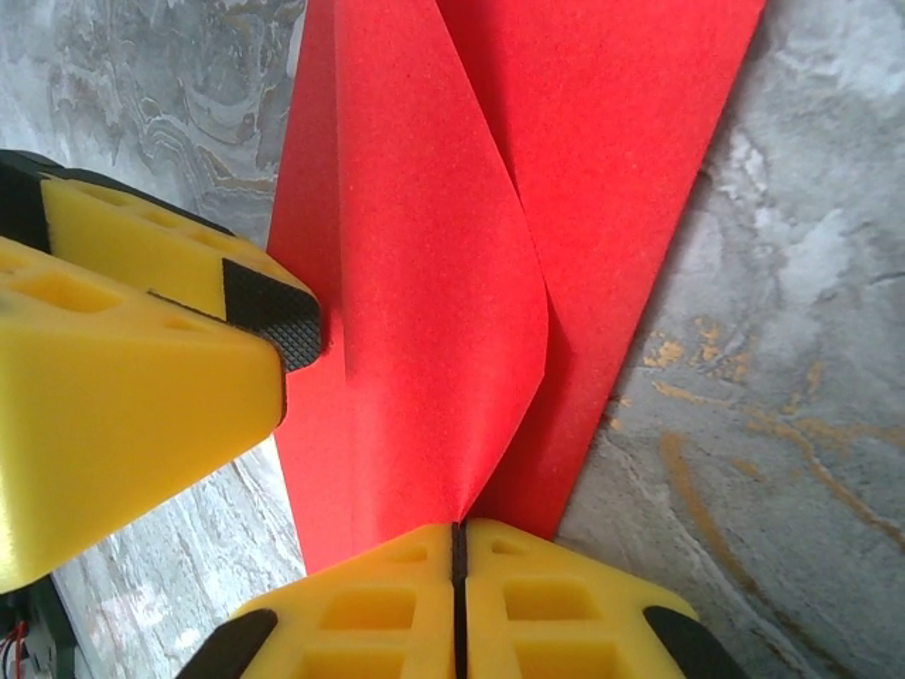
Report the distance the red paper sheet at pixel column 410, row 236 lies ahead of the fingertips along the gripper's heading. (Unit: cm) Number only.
2.1
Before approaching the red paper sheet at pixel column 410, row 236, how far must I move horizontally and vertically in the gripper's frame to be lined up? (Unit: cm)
left 0.8, then up 4.8
